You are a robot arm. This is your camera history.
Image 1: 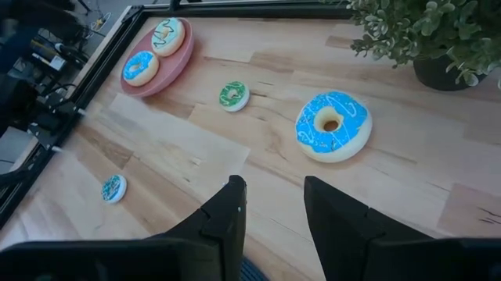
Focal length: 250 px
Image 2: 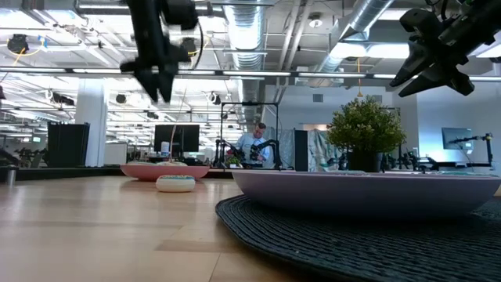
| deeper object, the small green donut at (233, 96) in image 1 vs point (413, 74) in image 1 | small green donut at (233, 96) in image 1 |
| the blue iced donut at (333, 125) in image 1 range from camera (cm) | 29 |
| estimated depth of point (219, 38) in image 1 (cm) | 48 |
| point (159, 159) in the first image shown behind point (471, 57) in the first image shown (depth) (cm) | 28 |
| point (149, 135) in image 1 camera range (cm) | 46 |
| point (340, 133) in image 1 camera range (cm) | 26 |
